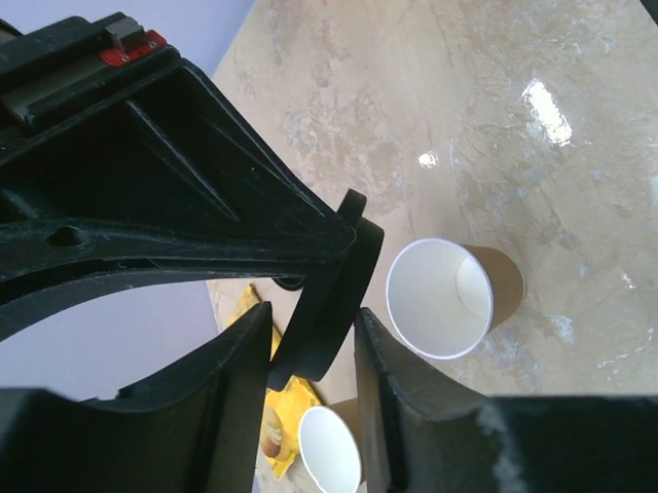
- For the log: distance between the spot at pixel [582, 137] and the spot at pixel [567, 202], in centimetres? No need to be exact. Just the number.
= 5
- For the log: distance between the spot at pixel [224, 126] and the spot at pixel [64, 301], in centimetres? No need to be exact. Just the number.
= 8
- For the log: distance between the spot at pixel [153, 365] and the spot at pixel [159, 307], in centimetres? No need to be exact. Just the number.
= 10
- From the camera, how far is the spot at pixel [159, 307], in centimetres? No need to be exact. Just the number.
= 69
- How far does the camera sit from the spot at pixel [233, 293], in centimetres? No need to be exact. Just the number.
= 68
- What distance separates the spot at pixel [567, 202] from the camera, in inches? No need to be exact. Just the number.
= 12
